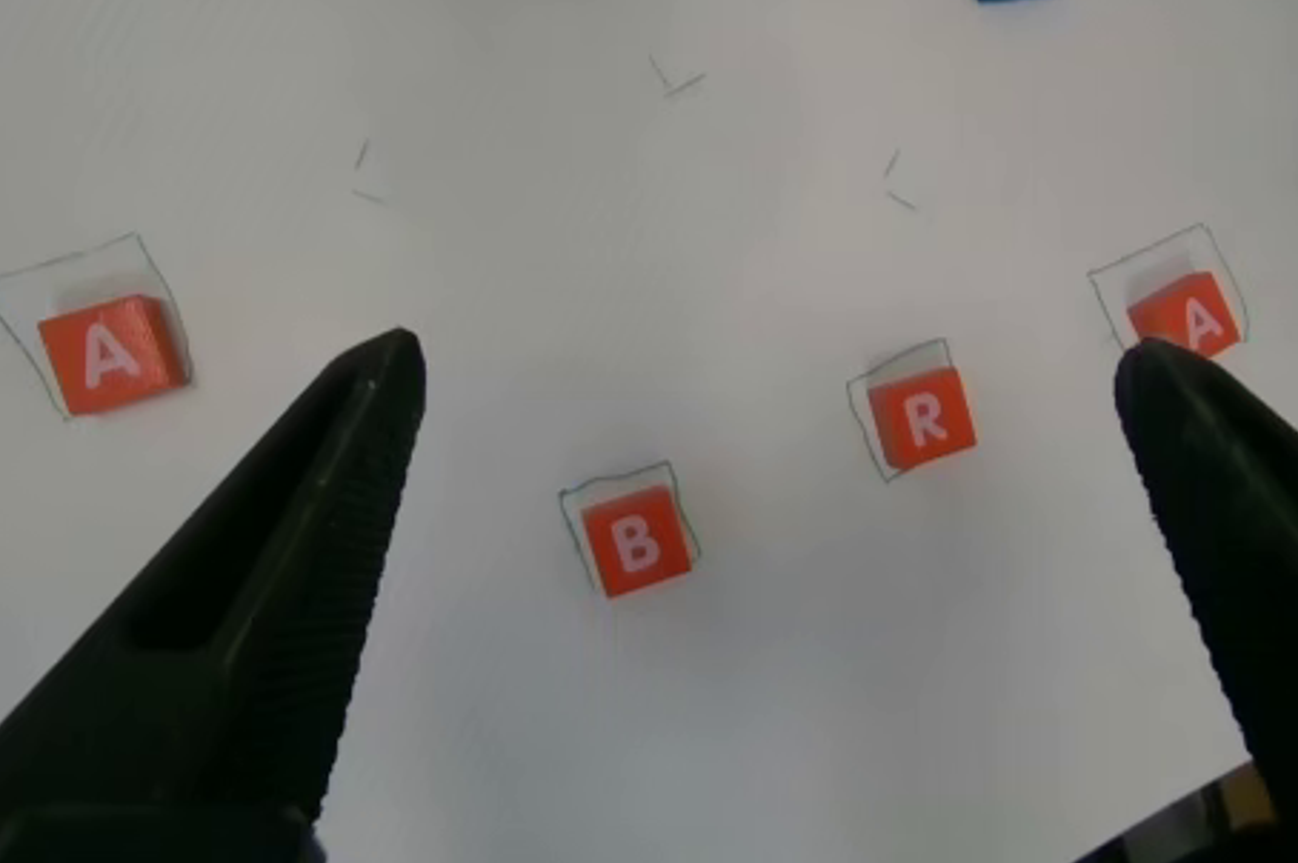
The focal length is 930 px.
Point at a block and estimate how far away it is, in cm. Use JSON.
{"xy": [110, 344], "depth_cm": 27.3}
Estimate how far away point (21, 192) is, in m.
0.283
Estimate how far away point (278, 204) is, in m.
0.297
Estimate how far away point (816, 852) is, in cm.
33.1
